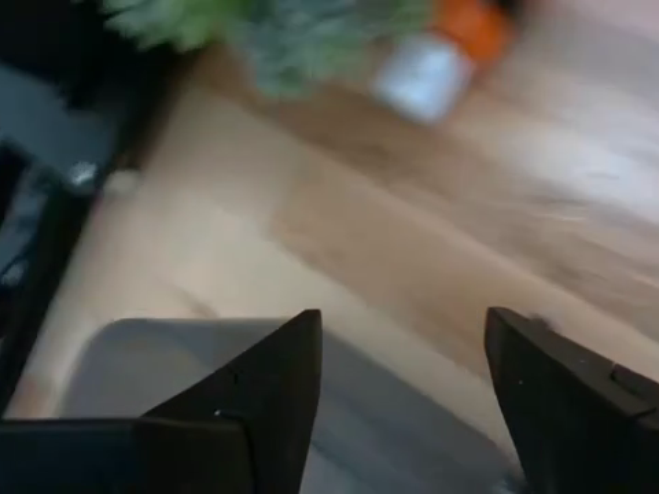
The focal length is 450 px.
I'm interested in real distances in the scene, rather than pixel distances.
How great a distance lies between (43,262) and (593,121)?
263mm

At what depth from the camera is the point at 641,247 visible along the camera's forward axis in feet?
0.459

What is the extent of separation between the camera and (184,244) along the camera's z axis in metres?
0.225

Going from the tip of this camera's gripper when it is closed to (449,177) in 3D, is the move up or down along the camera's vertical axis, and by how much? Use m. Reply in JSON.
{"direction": "up", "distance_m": 0.047}

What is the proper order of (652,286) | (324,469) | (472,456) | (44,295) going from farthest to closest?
(44,295) > (324,469) > (472,456) > (652,286)

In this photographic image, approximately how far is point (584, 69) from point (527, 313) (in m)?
0.089

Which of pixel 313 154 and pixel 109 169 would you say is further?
pixel 109 169

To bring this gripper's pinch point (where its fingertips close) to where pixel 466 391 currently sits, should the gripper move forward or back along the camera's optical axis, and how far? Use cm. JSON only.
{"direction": "forward", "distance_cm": 5.6}

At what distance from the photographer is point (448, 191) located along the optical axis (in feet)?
0.555

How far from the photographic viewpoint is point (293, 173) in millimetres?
199

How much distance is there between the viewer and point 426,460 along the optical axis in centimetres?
16.9

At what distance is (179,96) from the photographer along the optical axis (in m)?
0.229

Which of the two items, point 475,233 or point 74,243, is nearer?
point 475,233

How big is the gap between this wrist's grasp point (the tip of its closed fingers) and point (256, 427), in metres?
0.057

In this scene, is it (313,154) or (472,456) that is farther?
(313,154)

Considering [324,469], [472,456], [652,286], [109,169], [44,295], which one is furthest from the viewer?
[44,295]

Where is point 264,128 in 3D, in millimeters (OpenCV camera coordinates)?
(-29, -54, 207)

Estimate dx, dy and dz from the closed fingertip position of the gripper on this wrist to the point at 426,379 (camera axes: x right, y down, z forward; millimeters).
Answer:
(18, 32, 63)

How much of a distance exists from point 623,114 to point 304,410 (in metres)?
0.143

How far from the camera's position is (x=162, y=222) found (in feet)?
0.761

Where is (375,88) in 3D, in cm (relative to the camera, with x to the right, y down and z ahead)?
(1.9, -6.6, 18.4)

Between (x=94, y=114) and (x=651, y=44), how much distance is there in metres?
0.234

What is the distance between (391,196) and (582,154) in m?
0.072

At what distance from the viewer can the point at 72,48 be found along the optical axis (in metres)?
0.191

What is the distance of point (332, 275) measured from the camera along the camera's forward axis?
19.0 centimetres

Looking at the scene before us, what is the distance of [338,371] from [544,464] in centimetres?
11.7

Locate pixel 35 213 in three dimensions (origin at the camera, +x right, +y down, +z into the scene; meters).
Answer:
(-0.148, -0.017, 0.238)
